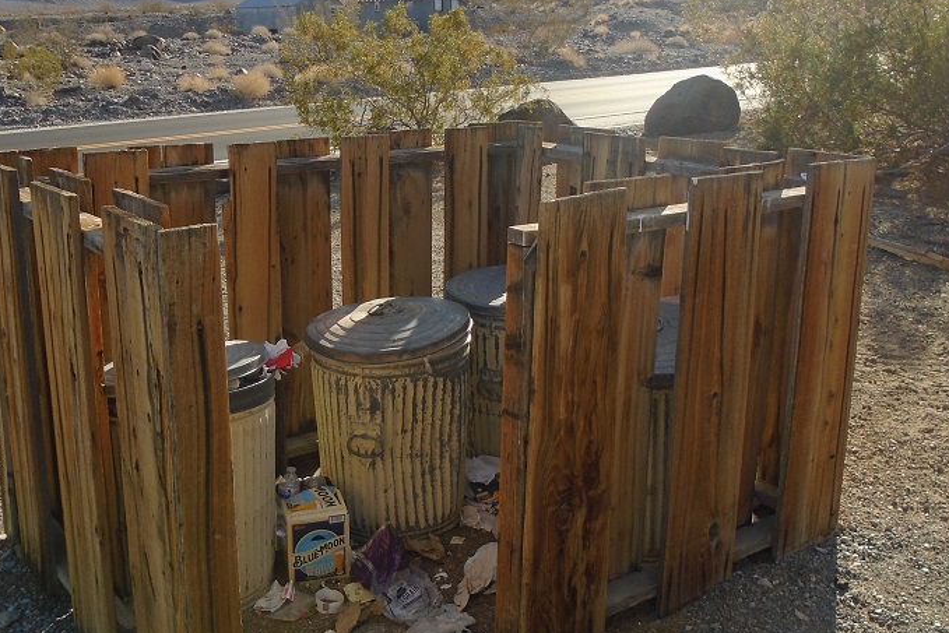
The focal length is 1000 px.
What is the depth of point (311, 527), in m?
3.686
